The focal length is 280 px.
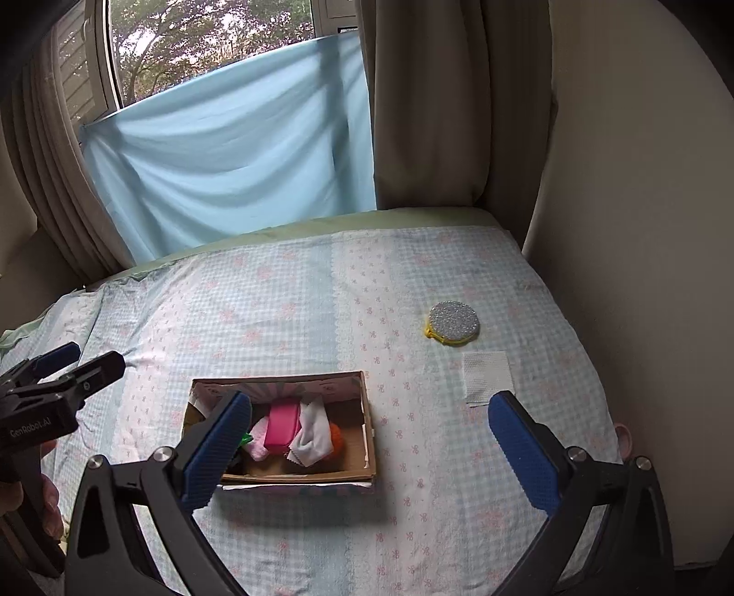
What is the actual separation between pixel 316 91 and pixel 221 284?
717 mm

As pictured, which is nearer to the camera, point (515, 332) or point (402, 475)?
point (402, 475)

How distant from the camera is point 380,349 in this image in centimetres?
56.7

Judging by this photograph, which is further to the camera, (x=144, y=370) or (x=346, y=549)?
(x=144, y=370)

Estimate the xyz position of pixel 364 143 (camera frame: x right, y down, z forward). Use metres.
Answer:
(-0.014, -0.628, 0.898)

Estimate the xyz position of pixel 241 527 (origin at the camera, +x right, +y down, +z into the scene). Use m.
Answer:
(-0.220, 0.369, 0.347)

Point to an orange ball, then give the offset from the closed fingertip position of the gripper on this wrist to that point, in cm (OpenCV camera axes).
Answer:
[336,436], offset (-5.1, 15.9, 29.4)

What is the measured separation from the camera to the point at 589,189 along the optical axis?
52.8 centimetres

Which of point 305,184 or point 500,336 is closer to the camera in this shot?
point 500,336

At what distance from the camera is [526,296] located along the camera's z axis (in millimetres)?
606

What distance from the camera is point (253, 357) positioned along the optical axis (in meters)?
0.574

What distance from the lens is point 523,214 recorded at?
84.8 centimetres

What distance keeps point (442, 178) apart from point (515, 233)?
0.356 meters

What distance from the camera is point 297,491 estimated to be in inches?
15.14

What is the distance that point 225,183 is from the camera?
92.9cm

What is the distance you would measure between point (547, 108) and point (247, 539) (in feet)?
4.152

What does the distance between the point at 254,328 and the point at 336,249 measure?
314 millimetres

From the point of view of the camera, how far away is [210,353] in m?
0.588
